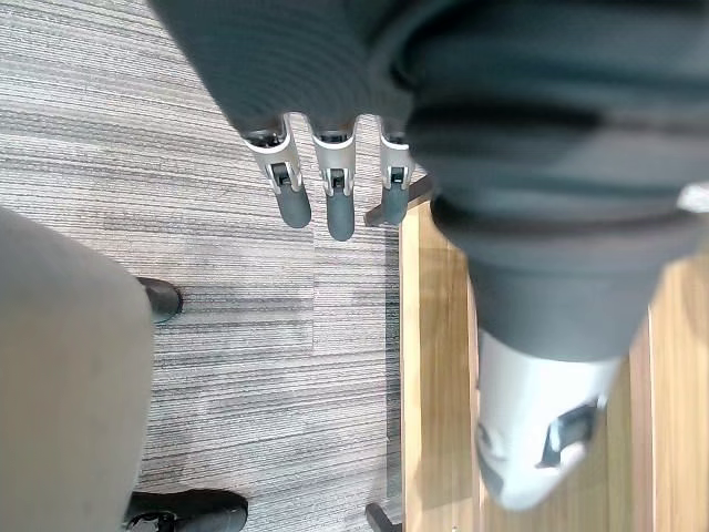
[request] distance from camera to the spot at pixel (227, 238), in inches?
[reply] 20.8 in
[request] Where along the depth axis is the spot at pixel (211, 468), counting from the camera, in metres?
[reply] 0.506 m
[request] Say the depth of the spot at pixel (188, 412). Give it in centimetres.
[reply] 49.7 cm
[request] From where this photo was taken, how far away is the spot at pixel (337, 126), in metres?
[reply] 0.093 m
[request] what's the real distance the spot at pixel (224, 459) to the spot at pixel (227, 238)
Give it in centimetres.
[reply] 33.9 cm
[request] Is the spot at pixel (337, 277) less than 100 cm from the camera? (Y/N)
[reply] Y
